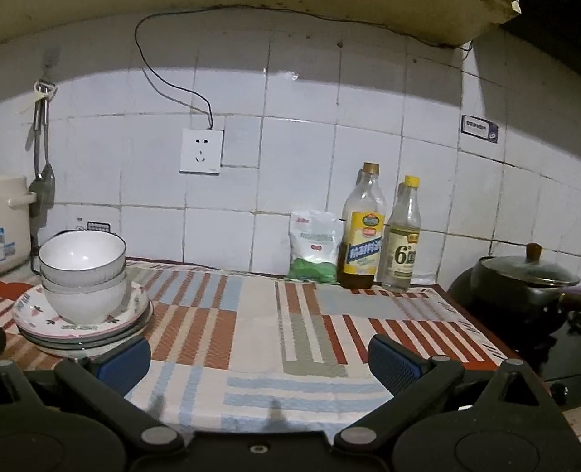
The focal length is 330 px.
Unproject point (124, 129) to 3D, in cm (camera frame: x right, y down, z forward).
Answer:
(-35.5, -24.1, 65.1)

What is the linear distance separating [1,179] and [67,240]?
0.976ft

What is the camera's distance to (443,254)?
2.546 feet

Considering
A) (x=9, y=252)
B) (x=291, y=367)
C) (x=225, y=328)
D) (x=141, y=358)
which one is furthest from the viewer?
(x=9, y=252)

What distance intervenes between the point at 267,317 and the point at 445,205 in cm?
51.0

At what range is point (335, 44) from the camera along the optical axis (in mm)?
650

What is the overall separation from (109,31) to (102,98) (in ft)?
0.554

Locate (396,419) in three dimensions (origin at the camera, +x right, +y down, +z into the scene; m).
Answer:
(0.022, 0.037, 0.059)

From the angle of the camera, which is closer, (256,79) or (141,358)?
(141,358)

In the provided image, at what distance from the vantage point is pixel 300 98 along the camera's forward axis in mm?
672

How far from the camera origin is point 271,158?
2.286 feet

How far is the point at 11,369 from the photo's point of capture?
0.061 m

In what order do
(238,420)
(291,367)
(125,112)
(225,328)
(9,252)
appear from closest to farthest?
(238,420) < (291,367) < (225,328) < (9,252) < (125,112)

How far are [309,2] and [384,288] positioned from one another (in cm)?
63.2

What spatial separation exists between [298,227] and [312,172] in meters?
0.121

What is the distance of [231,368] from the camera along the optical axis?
0.381 m

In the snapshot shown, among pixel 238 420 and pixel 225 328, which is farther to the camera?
pixel 225 328

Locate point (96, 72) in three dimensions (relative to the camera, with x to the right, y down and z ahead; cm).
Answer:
(-42.7, -38.5, 61.2)

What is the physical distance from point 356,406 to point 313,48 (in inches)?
26.32

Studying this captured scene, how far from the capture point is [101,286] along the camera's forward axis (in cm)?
35.2

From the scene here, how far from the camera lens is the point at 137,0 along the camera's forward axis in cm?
53.2

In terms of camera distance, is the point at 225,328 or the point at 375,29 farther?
the point at 375,29

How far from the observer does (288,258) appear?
747mm
